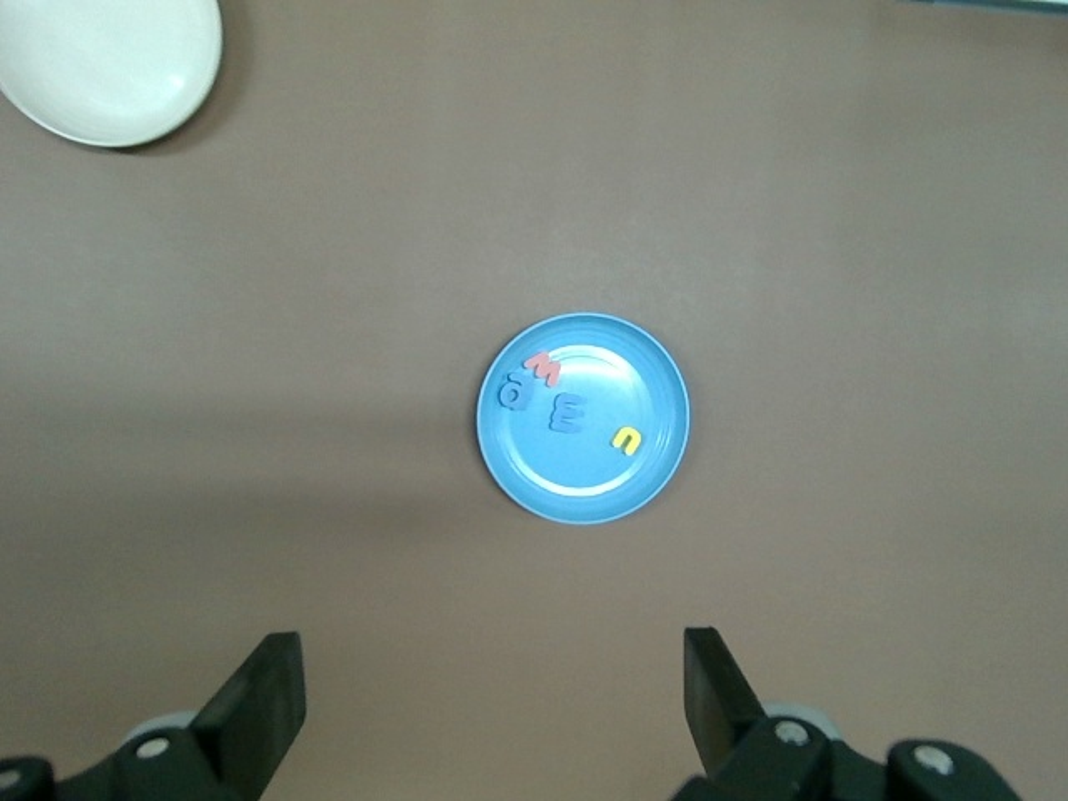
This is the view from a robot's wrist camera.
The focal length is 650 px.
| width (the blue plate) | 19.6 centimetres |
| the blue plate z distance from camera | 61.0 centimetres |
